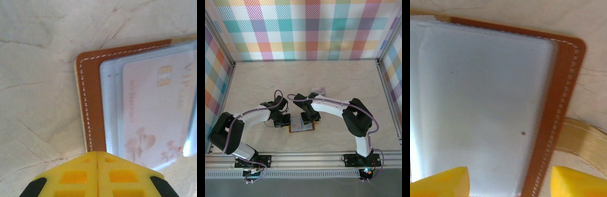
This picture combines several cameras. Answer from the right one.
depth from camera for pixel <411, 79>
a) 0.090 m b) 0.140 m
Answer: a
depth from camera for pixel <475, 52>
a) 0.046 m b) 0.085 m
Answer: b
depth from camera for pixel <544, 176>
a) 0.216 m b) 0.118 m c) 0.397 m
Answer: b
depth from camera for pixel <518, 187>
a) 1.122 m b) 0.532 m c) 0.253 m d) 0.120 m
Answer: d
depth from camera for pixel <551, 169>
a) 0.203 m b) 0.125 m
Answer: b
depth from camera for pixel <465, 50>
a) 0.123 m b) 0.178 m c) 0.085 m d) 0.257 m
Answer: c
